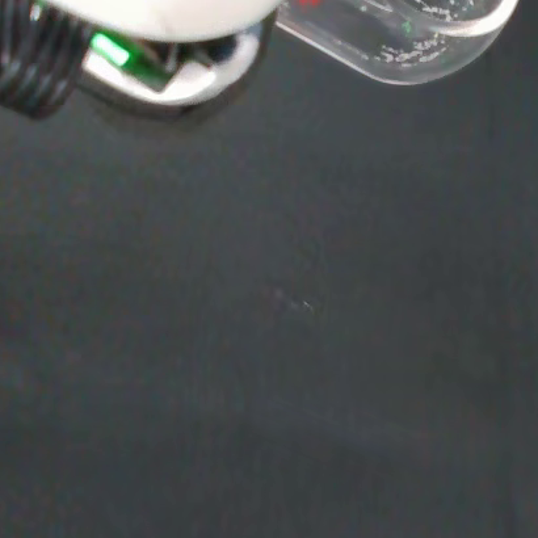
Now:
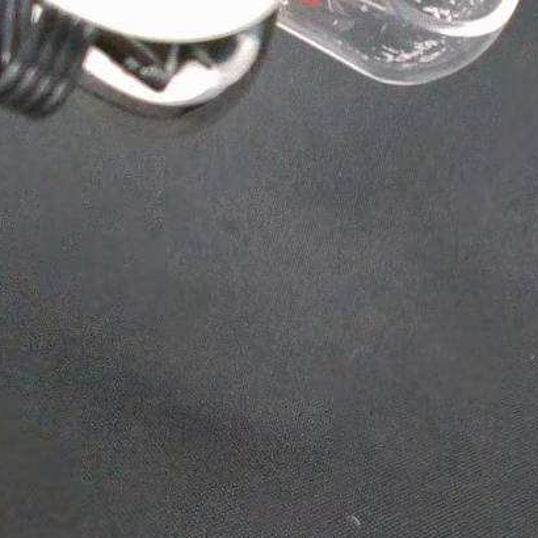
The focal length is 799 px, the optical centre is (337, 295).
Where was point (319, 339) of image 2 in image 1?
[254, 209]
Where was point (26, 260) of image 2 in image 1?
[94, 171]
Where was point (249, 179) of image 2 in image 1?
[207, 130]
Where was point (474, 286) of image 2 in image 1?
[338, 183]
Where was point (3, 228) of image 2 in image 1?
[79, 156]
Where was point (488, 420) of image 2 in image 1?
[350, 248]
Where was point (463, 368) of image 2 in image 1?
[335, 223]
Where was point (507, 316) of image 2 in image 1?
[357, 198]
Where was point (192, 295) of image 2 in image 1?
[183, 188]
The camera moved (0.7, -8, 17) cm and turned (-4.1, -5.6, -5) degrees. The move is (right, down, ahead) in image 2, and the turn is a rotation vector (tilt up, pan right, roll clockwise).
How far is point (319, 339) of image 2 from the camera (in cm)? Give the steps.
In image 1: (254, 209)
Lens distortion: small
With the camera's turn undone = (254, 209) rotated by (4.1, 5.6, 5) degrees = (342, 148)
Disparity in y = 148 - 339 = -191 px
Pixels from centre = 148 - 295 = -147 px
Depth = (focal length · move down - pixels from centre · move ahead) / disparity = (799 · (-8) - (-147) · 17) / (-191) = (-6392 - (-2499)) / (-191) = -3893 / (-191) = 20.4 cm
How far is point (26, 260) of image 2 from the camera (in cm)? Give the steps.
In image 1: (94, 171)
Lens distortion: small
With the camera's turn undone = (94, 171) rotated by (4.1, 5.6, 5) degrees = (188, 98)
Disparity in x = 188 - 26 = 162 px
Pixels from centre = 188 - 337 = -149 px
Depth = (focal length · move right - pixels from centre · move ahead) / disparity = (799 · 0.7 - (-149) · 17) / 162 = (559.3 - (-2533)) / 162 = 3092.3 / 162 = 19.1 cm
